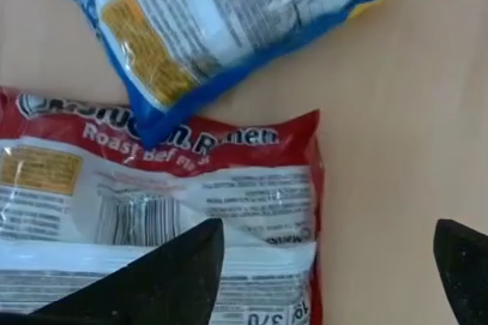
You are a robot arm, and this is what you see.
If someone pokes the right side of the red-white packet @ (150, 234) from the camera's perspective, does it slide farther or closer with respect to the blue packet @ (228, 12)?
farther
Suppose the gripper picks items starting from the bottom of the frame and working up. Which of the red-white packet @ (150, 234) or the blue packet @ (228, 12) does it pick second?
the blue packet
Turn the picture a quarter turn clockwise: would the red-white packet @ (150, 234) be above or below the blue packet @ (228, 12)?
above
